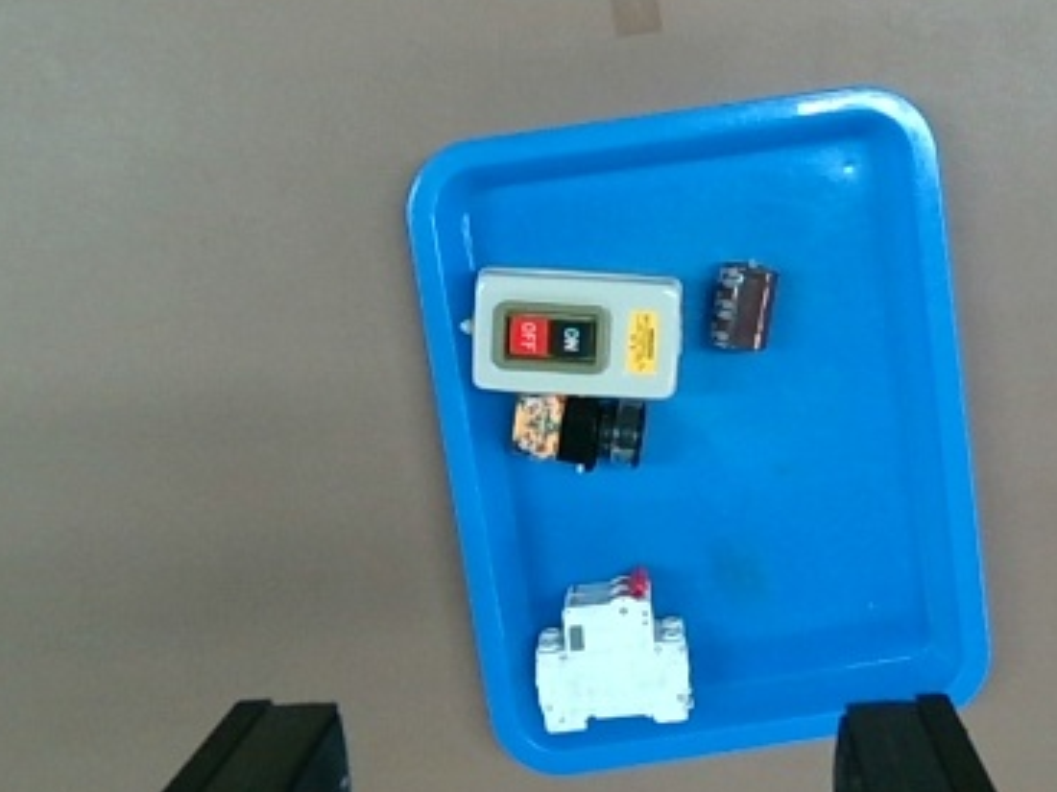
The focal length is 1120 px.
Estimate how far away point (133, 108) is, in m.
0.561
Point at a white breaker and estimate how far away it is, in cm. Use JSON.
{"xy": [612, 660], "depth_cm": 56.5}
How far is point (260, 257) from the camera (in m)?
0.572
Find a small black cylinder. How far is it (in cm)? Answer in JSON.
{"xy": [741, 303], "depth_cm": 55.4}
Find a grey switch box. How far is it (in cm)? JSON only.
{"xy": [571, 335], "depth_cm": 52.8}
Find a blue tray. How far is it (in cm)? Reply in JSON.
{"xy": [928, 499], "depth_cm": 58.4}
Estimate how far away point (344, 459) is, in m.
0.587
